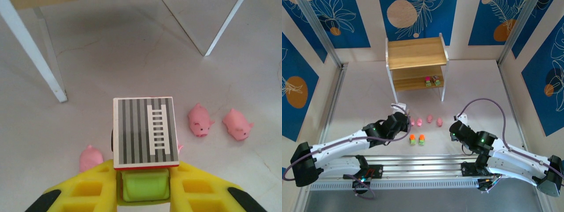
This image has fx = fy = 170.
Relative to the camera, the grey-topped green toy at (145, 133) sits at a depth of 2.8 in.
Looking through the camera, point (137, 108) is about 2.9 in away.
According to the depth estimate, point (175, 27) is 15.1 in from the camera.
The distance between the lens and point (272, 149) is 10.8 in.
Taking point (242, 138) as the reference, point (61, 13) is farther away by 4.2 in.
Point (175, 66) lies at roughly 13.1 in from the camera.
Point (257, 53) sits 14.7 in from the camera.
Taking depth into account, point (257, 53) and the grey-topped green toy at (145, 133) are 16.2 in apart.
